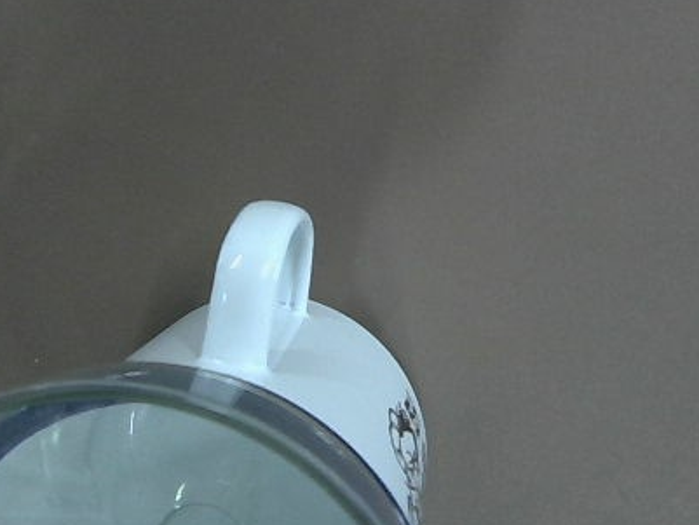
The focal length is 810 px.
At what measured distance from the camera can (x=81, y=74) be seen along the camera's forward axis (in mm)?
248

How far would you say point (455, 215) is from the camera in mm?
241

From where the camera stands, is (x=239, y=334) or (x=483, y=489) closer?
(x=239, y=334)

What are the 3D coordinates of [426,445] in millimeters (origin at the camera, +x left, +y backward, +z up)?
(-24, -253, -56)

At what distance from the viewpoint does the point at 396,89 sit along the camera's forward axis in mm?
236

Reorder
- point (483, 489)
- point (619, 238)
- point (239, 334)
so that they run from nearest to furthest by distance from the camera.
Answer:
point (239, 334)
point (619, 238)
point (483, 489)

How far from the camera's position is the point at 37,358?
0.269m

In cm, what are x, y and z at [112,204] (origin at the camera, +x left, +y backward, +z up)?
(7.4, -25.5, 1.8)

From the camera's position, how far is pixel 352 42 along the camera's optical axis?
235 mm

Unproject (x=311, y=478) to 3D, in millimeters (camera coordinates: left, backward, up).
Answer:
(8, -174, -46)

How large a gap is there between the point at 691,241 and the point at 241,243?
5.29 inches

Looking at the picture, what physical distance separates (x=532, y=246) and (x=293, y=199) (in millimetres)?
73

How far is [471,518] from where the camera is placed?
0.261 m

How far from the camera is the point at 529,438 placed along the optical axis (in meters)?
0.253

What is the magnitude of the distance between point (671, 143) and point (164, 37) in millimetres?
152

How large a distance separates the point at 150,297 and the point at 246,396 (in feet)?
0.325

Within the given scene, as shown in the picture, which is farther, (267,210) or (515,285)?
(515,285)

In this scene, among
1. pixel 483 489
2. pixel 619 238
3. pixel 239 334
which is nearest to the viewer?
pixel 239 334

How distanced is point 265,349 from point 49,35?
13.2cm

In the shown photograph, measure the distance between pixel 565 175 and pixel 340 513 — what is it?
4.57 inches

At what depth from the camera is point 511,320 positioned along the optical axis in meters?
0.246

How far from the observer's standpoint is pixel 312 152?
24.3cm

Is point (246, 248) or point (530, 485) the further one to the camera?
point (530, 485)
